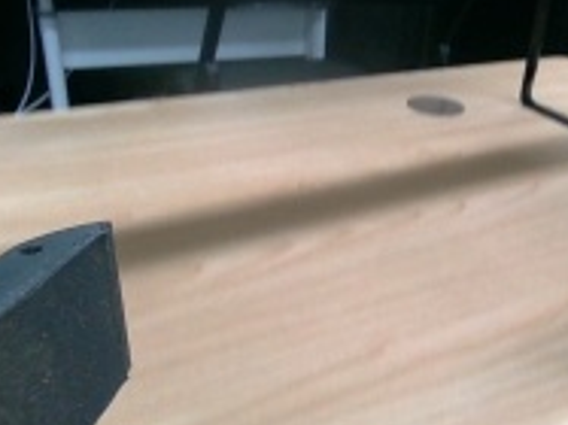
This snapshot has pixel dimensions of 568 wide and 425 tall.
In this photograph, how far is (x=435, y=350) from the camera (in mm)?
296

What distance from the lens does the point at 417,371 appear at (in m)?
0.28

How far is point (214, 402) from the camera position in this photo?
26.9 centimetres

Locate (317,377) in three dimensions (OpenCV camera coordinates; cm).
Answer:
(1.5, 7.0, 28.1)

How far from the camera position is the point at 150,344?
0.30m

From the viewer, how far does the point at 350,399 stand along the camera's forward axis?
0.886 ft

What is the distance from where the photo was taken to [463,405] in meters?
0.27

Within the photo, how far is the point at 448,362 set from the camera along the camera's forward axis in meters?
0.29

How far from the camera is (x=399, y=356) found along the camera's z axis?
0.29 m

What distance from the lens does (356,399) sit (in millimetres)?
270
